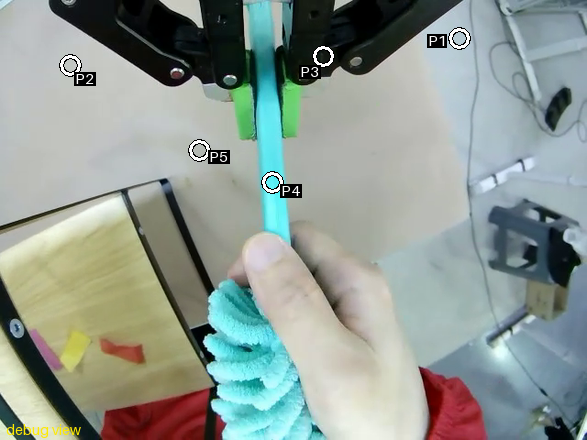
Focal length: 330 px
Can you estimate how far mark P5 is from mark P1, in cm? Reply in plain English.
The distance is about 150.8 centimetres.
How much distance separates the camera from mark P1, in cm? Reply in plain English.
The depth is 129.9 centimetres.
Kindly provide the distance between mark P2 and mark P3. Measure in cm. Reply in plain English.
Straight line: 43.9 centimetres.
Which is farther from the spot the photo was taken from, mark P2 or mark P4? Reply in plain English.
It would be mark P2.
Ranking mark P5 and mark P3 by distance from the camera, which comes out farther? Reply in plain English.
It would be mark P5.
